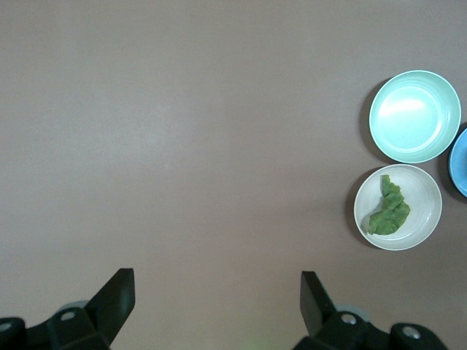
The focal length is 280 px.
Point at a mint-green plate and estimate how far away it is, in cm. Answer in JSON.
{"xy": [416, 107], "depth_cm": 62.4}
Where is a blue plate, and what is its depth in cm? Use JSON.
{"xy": [456, 174], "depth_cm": 62.5}
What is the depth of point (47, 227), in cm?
65.5
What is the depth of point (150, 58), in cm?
61.6
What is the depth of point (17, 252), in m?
0.661
